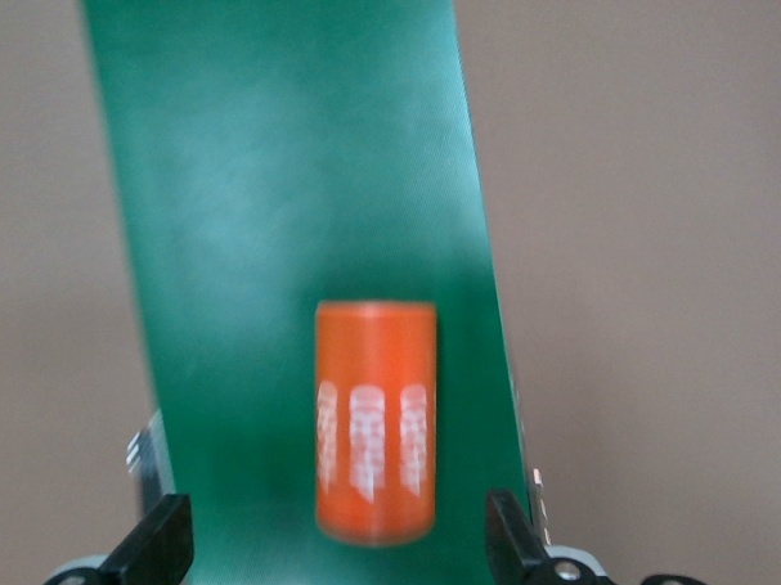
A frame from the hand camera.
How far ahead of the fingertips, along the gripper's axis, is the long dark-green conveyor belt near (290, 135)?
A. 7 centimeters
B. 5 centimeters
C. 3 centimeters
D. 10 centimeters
B
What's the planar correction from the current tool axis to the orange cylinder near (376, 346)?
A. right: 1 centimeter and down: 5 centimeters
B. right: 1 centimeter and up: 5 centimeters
B
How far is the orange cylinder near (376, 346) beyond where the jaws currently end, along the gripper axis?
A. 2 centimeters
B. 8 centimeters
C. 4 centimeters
A
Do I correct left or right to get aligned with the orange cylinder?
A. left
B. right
B
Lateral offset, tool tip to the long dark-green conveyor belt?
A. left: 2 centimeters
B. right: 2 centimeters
A
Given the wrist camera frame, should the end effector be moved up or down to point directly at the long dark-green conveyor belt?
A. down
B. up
B
